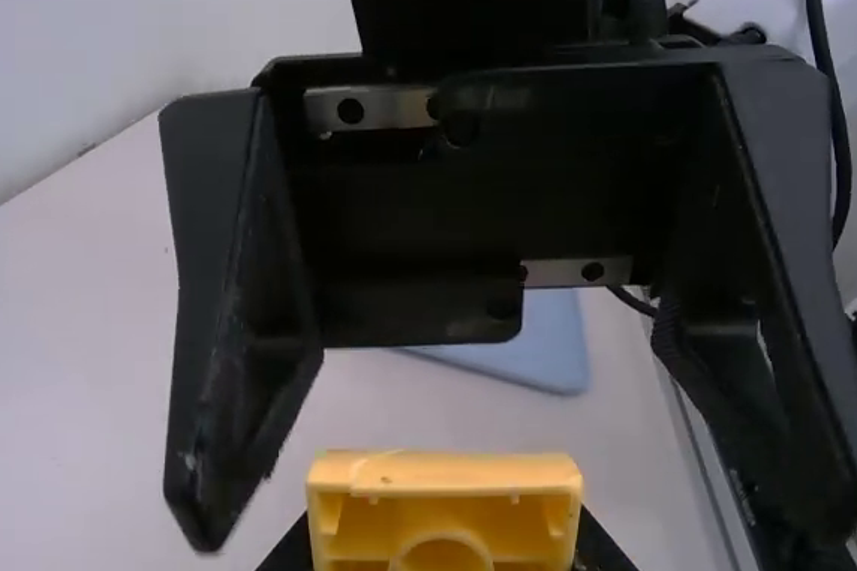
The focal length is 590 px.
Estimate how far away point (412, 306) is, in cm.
14.4
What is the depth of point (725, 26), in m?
0.213
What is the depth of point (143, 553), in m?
0.335
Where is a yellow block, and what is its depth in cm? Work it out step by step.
Location: (445, 472)
Endpoints: (313, 562), (573, 562)
Apparent size = 573 - 313 = 260 px
Real size ~ 3.2 cm
Depth = focal length * real size / apparent size = 590 * 3.2 / 260 = 7.3 cm
